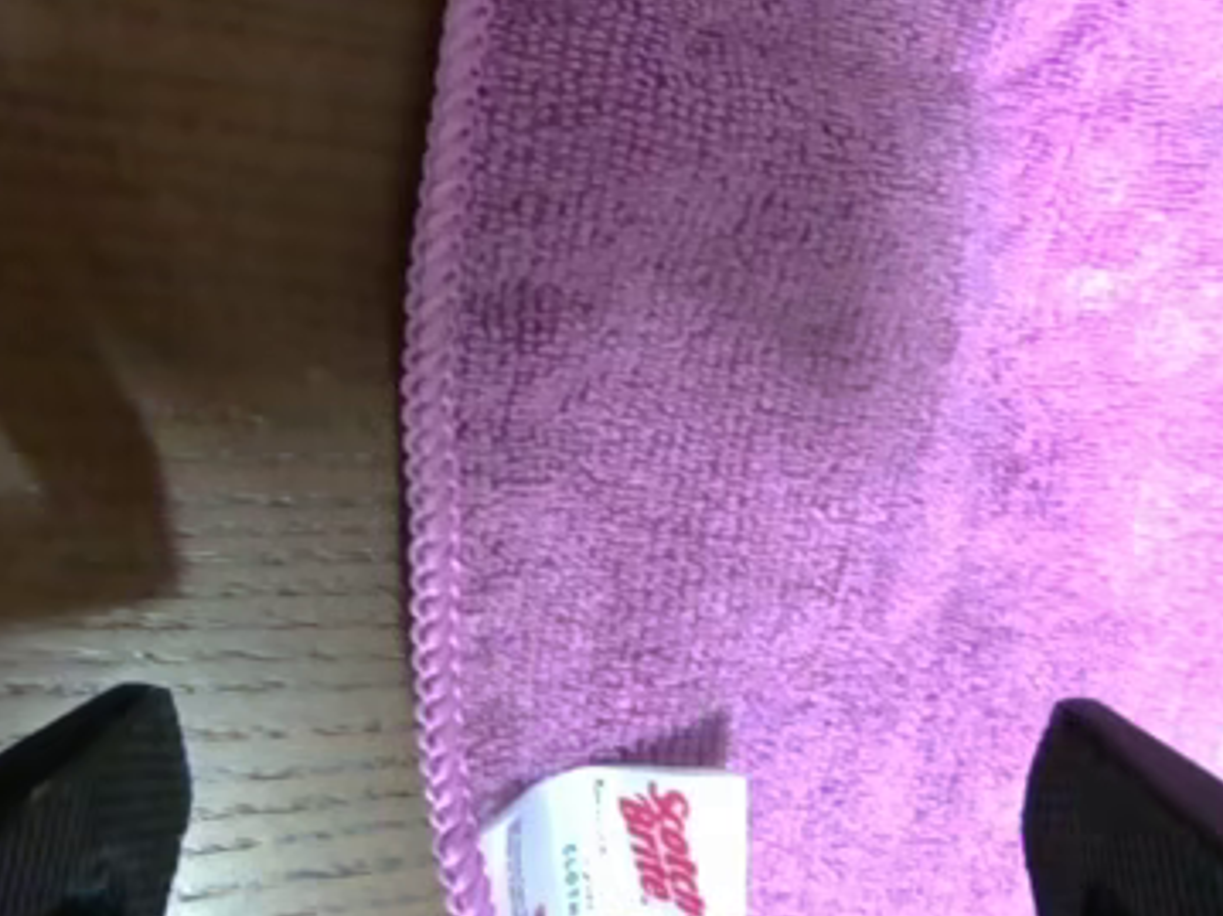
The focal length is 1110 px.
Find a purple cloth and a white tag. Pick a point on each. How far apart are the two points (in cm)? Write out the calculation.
Purple cloth: at (1047, 287), depth ~ 14.8 cm
White tag: at (614, 849), depth ~ 12.9 cm
Gap in the image plane ~ 8.9 cm
Depth gap = 14.8 - 12.9 = 1.9 cm
Straight-line distance = sqrt(gap in the image plane**2 + depth gap**2) = sqrt(8.9**2 + 1.9**2) = 9.1 cm
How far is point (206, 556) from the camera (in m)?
0.111
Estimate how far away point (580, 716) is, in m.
0.132
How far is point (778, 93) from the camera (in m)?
0.125
